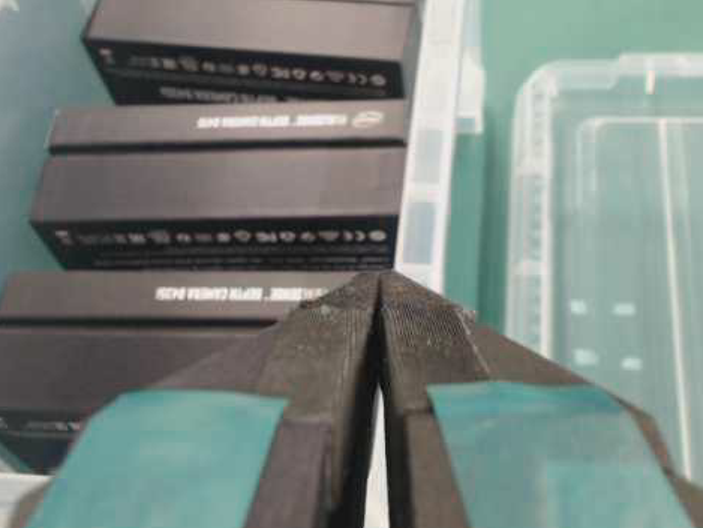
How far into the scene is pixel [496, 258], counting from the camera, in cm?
47.6 centimeters.
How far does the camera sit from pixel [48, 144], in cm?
38.6 centimeters.
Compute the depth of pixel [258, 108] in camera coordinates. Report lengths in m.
0.387 meters.
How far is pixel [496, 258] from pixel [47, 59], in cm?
23.0 centimeters.
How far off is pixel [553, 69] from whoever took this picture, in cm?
52.1 centimeters.
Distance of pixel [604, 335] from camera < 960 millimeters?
Yep.
